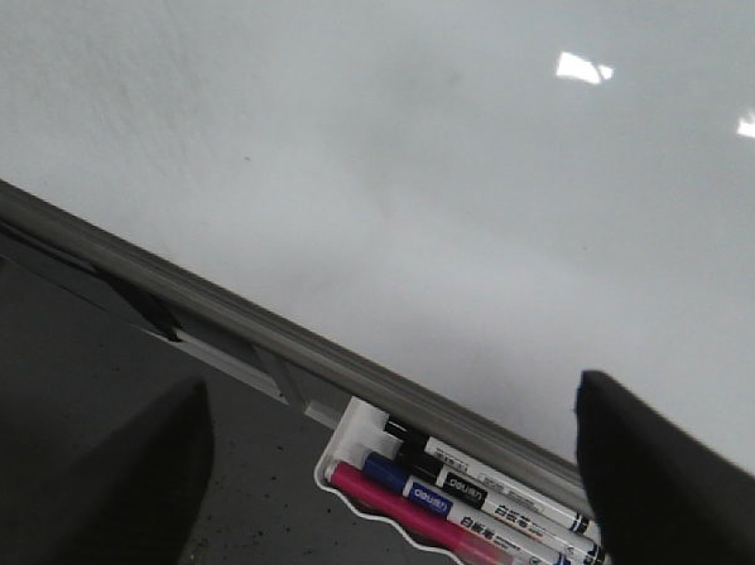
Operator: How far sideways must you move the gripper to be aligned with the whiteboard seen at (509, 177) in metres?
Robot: 0.044 meters to the right
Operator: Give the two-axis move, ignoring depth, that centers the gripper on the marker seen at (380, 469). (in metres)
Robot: 0.009 meters to the left, then 0.214 meters down
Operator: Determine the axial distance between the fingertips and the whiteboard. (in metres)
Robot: around 0.131 meters
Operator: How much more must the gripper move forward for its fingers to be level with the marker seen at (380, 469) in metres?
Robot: around 0.239 meters
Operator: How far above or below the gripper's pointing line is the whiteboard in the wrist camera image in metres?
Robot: 0.014 meters up
